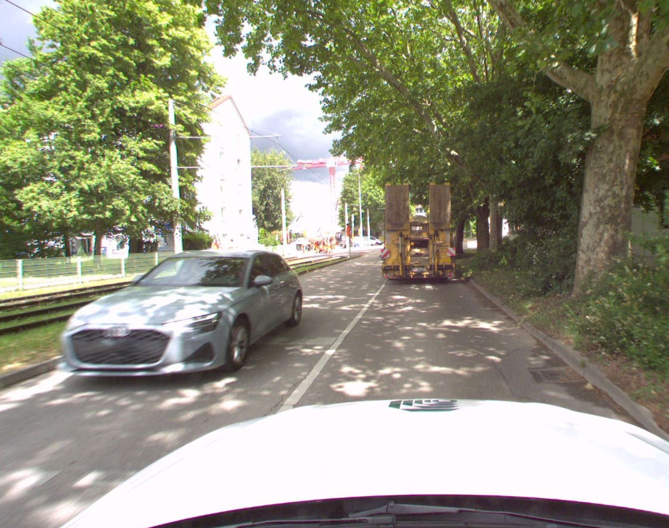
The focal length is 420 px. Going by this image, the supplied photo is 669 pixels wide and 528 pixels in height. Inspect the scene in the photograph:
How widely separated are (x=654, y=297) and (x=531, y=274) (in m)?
3.74

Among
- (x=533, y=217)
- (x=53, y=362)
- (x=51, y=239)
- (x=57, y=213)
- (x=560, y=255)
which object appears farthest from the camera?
(x=51, y=239)

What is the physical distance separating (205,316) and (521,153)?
593cm

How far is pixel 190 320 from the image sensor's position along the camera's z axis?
16.3 ft

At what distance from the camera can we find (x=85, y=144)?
77.3 ft

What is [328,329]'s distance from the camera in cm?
739

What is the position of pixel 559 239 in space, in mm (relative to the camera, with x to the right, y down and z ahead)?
(4383, -449, 7416)

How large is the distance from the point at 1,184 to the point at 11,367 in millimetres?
20409

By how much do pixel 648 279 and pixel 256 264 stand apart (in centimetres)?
592

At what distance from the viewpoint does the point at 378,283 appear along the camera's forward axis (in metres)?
15.0

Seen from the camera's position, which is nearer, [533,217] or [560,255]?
[560,255]

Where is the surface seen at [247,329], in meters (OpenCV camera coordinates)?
(-1.04, 0.81, 5.72)

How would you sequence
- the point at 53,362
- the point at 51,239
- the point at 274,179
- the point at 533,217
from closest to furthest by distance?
1. the point at 53,362
2. the point at 533,217
3. the point at 51,239
4. the point at 274,179

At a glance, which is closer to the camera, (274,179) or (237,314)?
(237,314)

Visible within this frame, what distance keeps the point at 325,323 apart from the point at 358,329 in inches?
33.6

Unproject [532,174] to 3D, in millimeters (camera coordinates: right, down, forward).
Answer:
(3820, -1700, 7383)

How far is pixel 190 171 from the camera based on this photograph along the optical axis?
29880 mm

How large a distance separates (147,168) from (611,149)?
947 inches

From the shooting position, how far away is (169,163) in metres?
25.5

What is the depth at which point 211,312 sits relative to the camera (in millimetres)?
5486

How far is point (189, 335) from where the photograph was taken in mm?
5294

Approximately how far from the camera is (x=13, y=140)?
77.5ft

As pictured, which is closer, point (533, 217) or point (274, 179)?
point (533, 217)
